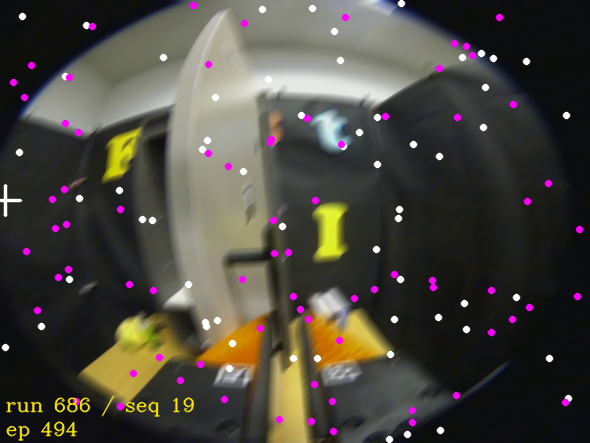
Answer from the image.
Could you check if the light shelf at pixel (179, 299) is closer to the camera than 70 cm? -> yes
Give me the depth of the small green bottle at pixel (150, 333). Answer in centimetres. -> 49.8 cm
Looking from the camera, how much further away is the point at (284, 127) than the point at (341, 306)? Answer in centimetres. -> 34.3 cm
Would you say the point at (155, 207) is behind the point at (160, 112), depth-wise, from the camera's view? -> no
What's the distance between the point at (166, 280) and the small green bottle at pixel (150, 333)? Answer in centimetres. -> 36.0 cm
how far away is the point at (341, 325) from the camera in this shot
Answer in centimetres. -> 49.4 cm
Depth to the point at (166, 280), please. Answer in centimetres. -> 45.3 cm
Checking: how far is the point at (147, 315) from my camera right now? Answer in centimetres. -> 73.2 cm
